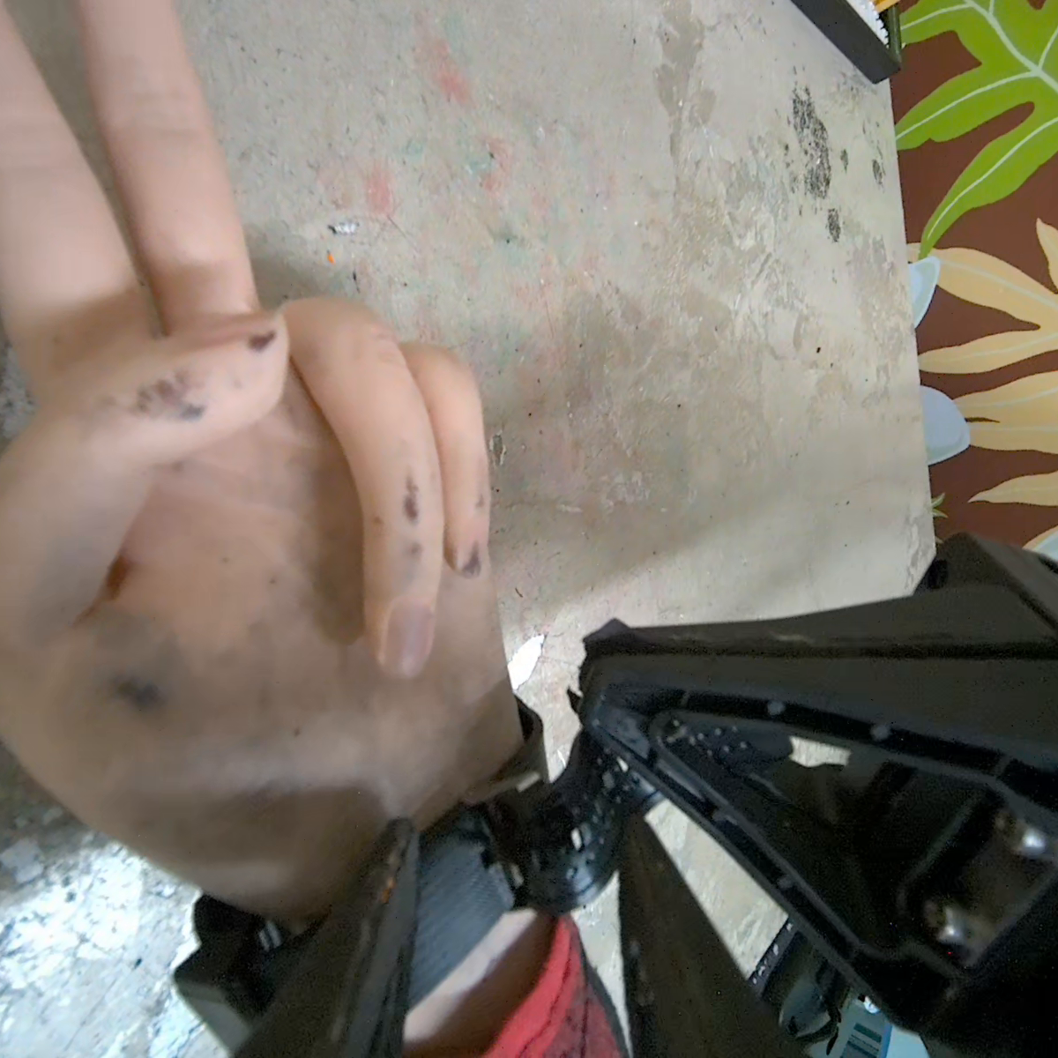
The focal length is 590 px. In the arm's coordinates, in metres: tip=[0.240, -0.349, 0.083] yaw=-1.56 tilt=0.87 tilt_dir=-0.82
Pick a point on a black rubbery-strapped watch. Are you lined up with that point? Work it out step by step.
Black rubbery-strapped watch: pixel (244, 960)
Where the gripper would land if lowered straight down: (477, 831)
Offset right in the picture ≈ -0.034 m
Offset up in the picture ≈ -0.014 m
Picture right, in the arm's axes = (cos(yaw), sin(yaw)) = (cos(-1.56), sin(-1.56)) = (0.011, -1.000)
Picture up, in the arm's axes = (-sin(yaw), cos(yaw)) = (1.000, 0.011)
Move = offset right × picture right + offset up × picture up = -0.034 × (0.011, -1.000) + (-0.014) × (1.000, 0.011) = (-0.014, 0.034) m
New position = tip + move = (0.240, -0.349) + (-0.014, 0.034) = (0.226, -0.315) m
Distance to move = √((-0.014)² + 0.034²) = 0.037 m
Lined up (within 0.02 m)? 0.037 ≥ 0.02, so no
